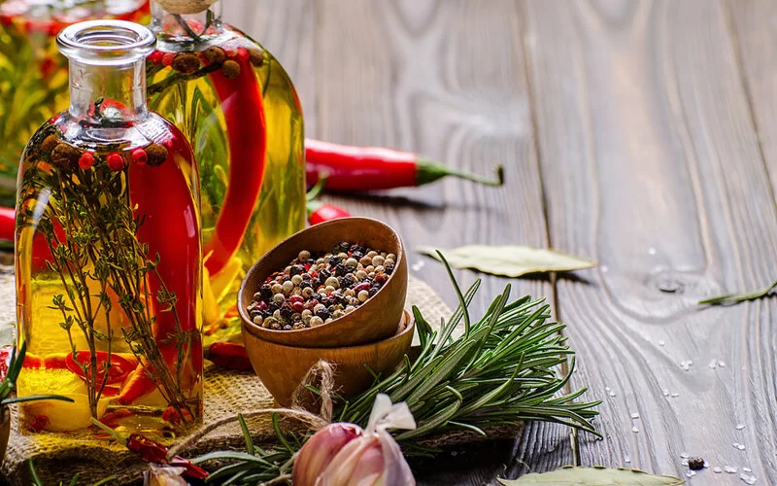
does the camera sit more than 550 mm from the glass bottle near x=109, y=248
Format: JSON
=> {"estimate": true}
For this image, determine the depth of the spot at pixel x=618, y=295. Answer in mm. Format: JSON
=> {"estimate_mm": 884}
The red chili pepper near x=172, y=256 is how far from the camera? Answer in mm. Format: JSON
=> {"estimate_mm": 703}
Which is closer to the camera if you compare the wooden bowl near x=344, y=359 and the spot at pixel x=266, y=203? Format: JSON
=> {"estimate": "wooden bowl near x=344, y=359"}
